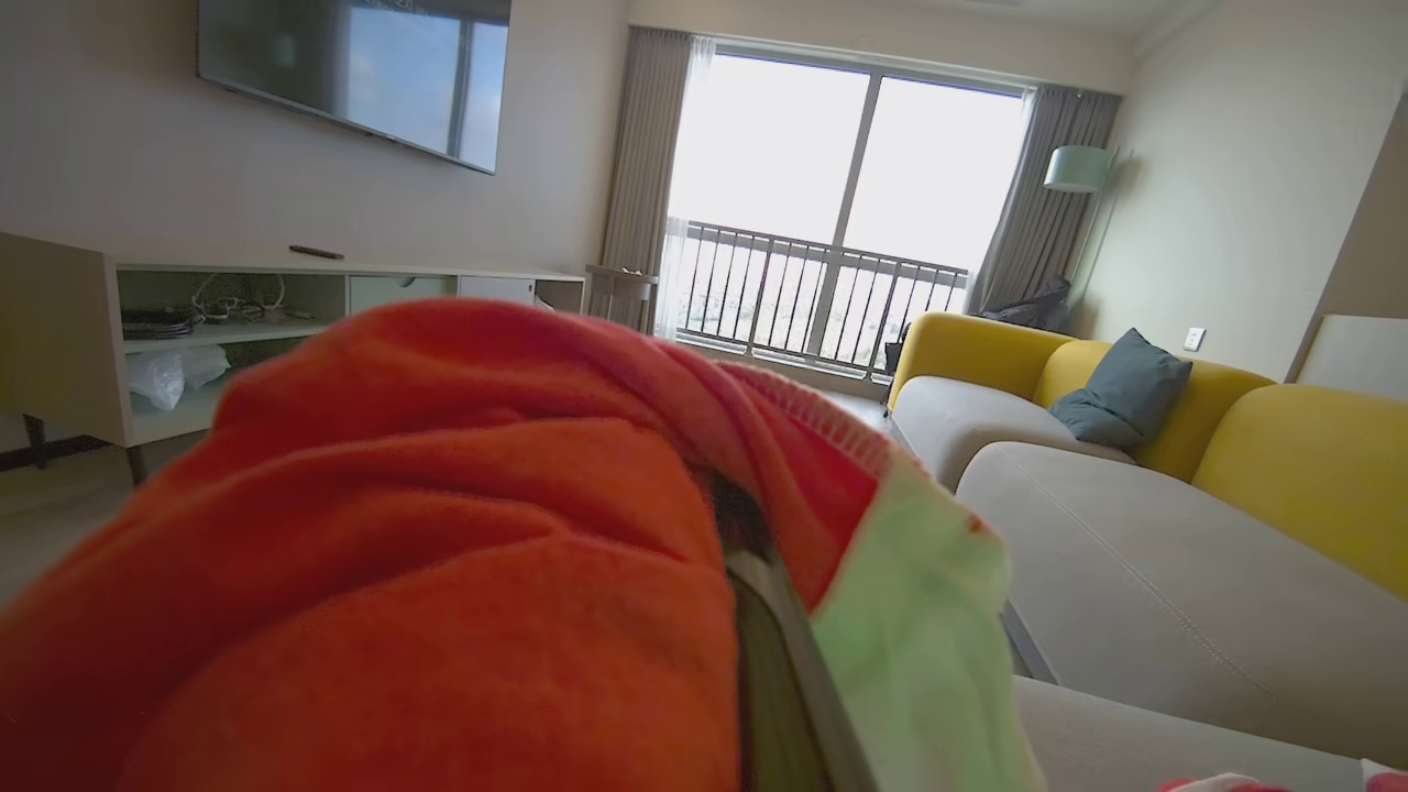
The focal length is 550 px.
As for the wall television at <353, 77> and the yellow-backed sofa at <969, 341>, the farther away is the yellow-backed sofa.
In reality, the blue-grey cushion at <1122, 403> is 33 centimeters wide.
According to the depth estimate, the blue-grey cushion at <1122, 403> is 155 centimeters from the camera.
